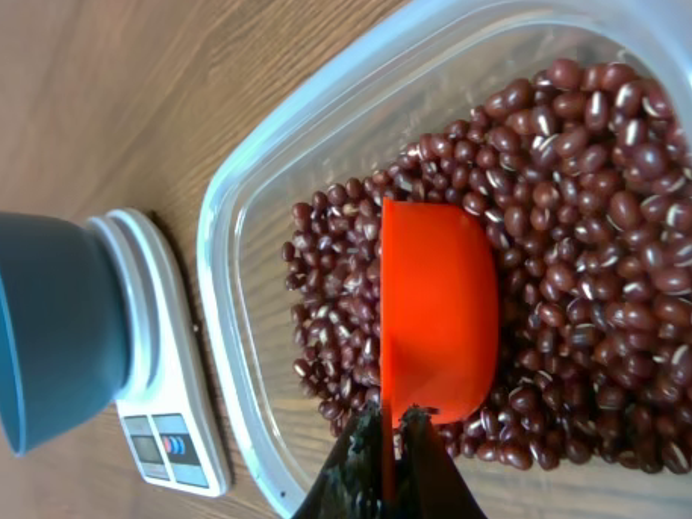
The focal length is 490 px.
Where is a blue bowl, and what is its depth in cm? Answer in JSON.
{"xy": [46, 291], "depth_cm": 28.7}
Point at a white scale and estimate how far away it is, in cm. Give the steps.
Location: (167, 416)
Endpoints: (115, 210), (186, 490)
Apparent span = √((186 − 115)² + (490 − 210)²) = 289 px
True span ≈ 21.6 cm
Depth = focal length × true span / apparent span = 490 × 21.6 / 289 = 36.6 cm
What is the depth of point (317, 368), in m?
0.17
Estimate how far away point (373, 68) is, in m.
0.11
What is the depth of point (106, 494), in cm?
57.7
